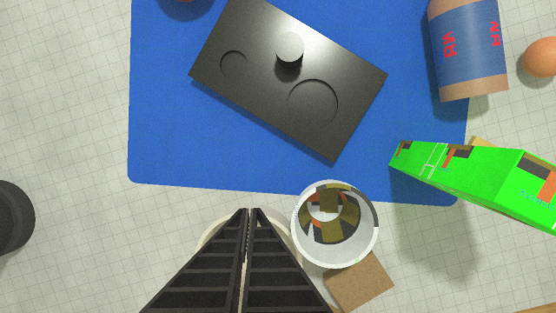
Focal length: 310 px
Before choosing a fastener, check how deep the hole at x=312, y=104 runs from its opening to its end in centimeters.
0.6

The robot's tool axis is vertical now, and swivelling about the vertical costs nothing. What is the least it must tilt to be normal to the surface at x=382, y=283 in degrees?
0

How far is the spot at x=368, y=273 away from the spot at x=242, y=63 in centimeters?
26.3

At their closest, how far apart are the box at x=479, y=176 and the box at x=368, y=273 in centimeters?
9.2

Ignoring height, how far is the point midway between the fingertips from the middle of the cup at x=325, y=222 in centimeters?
7.0

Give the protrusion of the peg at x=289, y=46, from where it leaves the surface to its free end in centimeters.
3.7

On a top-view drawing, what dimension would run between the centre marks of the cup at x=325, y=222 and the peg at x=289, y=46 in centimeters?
16.4

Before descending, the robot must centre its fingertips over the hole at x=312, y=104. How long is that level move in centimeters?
8.2

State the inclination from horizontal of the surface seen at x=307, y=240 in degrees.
83

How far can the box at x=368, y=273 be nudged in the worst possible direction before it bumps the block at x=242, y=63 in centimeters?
10.6

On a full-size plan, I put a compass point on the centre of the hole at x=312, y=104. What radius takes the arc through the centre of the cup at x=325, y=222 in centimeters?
11.1

